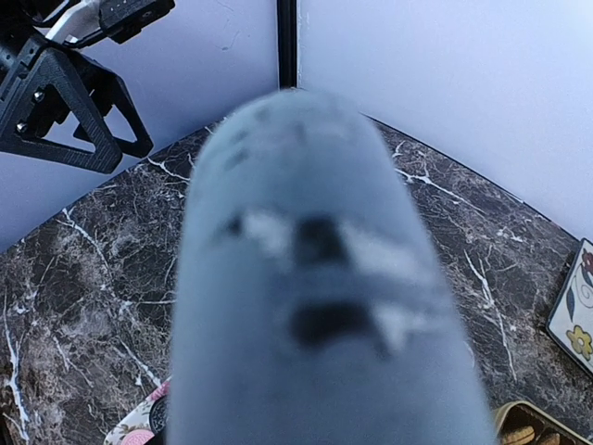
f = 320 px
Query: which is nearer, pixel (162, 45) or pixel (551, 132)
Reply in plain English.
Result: Of pixel (551, 132) and pixel (162, 45), the one nearer the lens is pixel (551, 132).
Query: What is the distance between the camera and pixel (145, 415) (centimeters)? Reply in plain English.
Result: Measured from the camera, pixel (145, 415) is 22 cm away.
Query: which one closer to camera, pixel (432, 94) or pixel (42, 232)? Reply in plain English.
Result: Between pixel (432, 94) and pixel (42, 232), the one that comes first in depth is pixel (42, 232).
